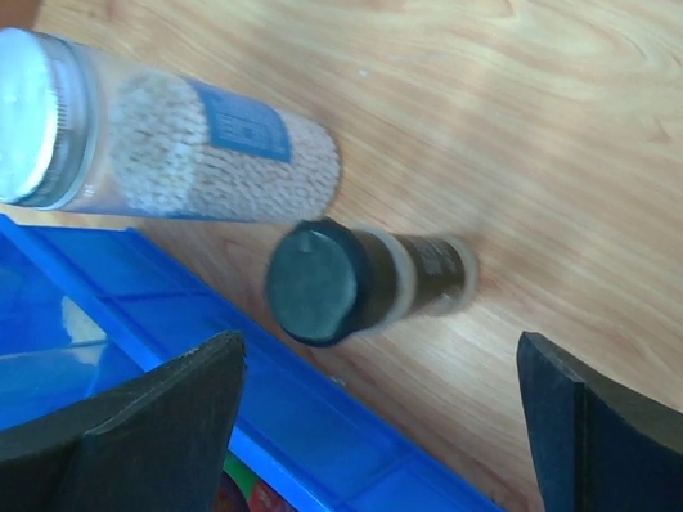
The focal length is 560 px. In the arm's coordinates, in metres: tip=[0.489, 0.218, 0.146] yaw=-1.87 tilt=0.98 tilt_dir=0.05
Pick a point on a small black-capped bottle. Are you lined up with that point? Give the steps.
Small black-capped bottle: at (355, 279)
Going straight down, the gripper lands at: (507, 319)
Error right in the picture ≈ -0.016 m
Error up in the picture ≈ 0.017 m
Picture right, in the arm's axes = (cos(yaw), sin(yaw)) = (cos(-1.87), sin(-1.87)) = (-0.295, -0.956)
Picture up, in the arm's axes = (-sin(yaw), cos(yaw)) = (0.956, -0.295)
Move = error right × picture right + error up × picture up = -0.016 × (-0.295, -0.956) + 0.017 × (0.956, -0.295) = (0.021, 0.010) m
New position = tip + move = (0.489, 0.218) + (0.021, 0.010) = (0.510, 0.228) m
Length of the move = √(0.021² + 0.010²) = 0.023 m
Lined up (within 0.02 m)? 0.023 ≥ 0.02, so no
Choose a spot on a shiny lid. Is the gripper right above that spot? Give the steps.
Shiny lid: at (30, 93)
Going straight down, the gripper lands at: (507, 319)
Error right in the picture ≈ -0.106 m
Error up in the picture ≈ 0.075 m
Picture right, in the arm's axes = (cos(yaw), sin(yaw)) = (cos(-1.87), sin(-1.87)) = (-0.295, -0.956)
Picture up, in the arm's axes = (-sin(yaw), cos(yaw)) = (0.956, -0.295)
Move = error right × picture right + error up × picture up = -0.106 × (-0.295, -0.956) + 0.075 × (0.956, -0.295) = (0.103, 0.079) m
New position = tip + move = (0.489, 0.218) + (0.103, 0.079) = (0.592, 0.297) m
Length of the move = √(0.103² + 0.079²) = 0.130 m
Lined up (within 0.02 m)? 0.130 ≥ 0.02, so no
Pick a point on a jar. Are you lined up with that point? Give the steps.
Jar: at (100, 135)
Going straight down, the gripper lands at: (507, 319)
Error right in the picture ≈ -0.093 m
Error up in the picture ≈ 0.063 m
Picture right, in the arm's axes = (cos(yaw), sin(yaw)) = (cos(-1.87), sin(-1.87)) = (-0.295, -0.956)
Picture up, in the arm's axes = (-sin(yaw), cos(yaw)) = (0.956, -0.295)
Move = error right × picture right + error up × picture up = -0.093 × (-0.295, -0.956) + 0.063 × (0.956, -0.295) = (0.088, 0.070) m
New position = tip + move = (0.489, 0.218) + (0.088, 0.070) = (0.577, 0.288) m
Length of the move = √(0.088² + 0.070²) = 0.112 m
Lined up (within 0.02 m)? 0.112 ≥ 0.02, so no
